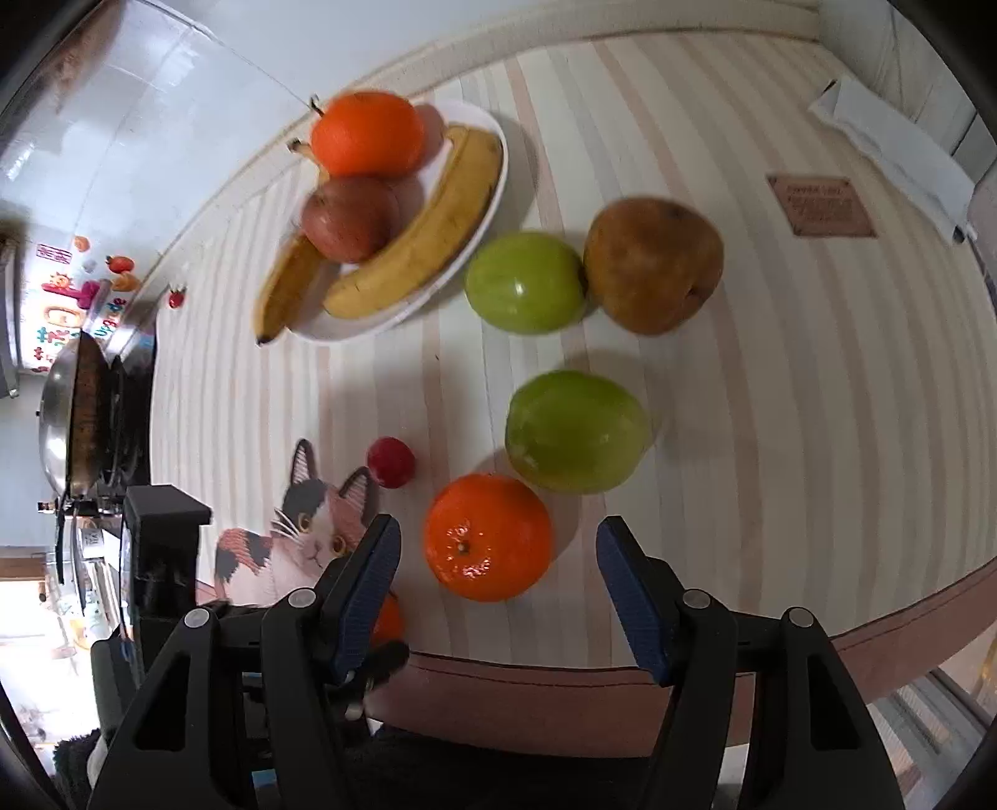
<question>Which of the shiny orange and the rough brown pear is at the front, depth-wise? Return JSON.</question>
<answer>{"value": "rough brown pear"}</answer>
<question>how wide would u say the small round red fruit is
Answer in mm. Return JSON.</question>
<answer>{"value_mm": 27}</answer>
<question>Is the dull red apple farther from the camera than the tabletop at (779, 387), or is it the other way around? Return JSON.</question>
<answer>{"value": "dull red apple"}</answer>
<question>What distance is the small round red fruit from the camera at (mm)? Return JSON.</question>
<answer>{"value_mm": 216}</answer>
